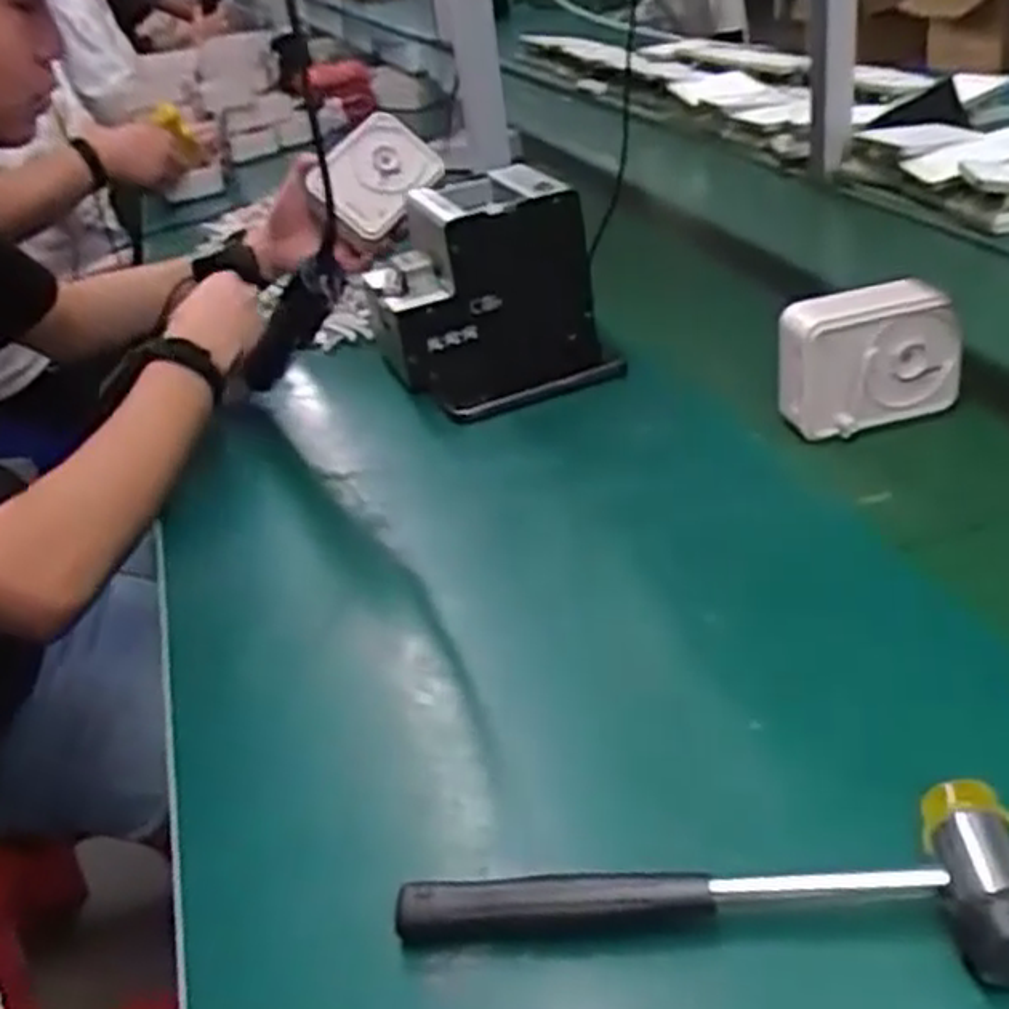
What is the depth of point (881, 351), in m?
0.77
